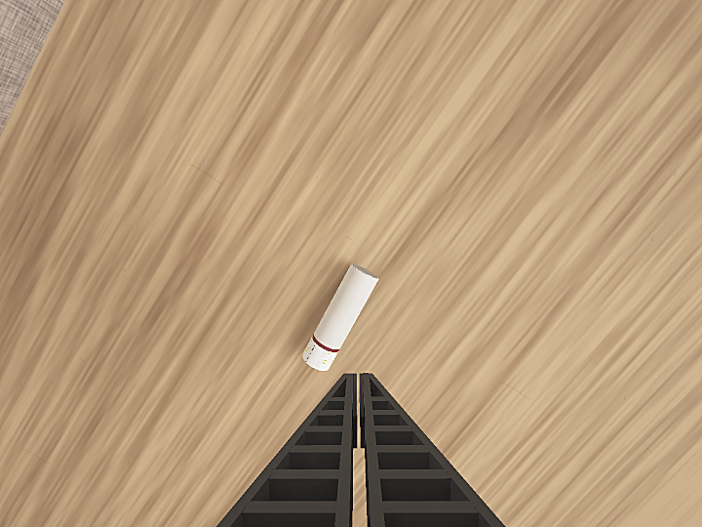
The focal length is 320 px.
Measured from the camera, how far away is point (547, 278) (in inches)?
5.89

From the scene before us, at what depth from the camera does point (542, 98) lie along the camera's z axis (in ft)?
0.455

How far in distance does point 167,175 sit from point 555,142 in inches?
6.99

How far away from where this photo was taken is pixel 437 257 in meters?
0.150

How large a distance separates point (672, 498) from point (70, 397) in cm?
31.7

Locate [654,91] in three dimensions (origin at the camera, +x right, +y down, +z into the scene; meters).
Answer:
(0.130, -0.074, 0.136)

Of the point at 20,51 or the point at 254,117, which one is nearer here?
the point at 254,117

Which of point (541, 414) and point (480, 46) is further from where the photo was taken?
point (541, 414)

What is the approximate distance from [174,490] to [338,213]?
6.91 inches

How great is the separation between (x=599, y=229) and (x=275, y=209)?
0.149 metres

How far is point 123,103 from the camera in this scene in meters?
0.147

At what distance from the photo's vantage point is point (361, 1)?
0.447 ft

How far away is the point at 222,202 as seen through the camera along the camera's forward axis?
0.151 meters

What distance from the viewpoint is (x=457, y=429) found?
6.39 inches

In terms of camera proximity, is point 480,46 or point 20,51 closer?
point 480,46

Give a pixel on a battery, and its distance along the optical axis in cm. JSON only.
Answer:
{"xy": [339, 317], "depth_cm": 14.2}

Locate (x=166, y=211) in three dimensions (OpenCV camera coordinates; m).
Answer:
(-0.089, -0.025, 0.153)

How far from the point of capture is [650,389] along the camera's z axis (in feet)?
0.509
